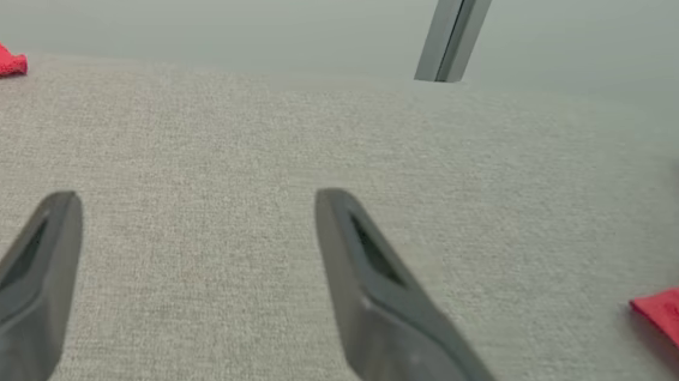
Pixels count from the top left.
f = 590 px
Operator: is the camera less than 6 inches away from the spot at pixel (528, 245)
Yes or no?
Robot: No
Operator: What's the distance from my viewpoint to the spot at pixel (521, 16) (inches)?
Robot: About 29.1 inches
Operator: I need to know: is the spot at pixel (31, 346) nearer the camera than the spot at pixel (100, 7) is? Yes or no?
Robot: Yes
